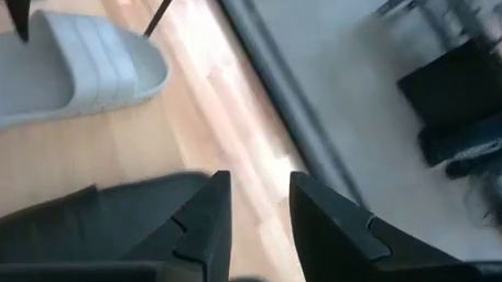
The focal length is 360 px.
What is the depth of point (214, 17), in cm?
62.7
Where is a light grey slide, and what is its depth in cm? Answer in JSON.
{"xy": [88, 67], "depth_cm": 34.0}
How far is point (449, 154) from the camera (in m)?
2.675
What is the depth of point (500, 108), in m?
2.497
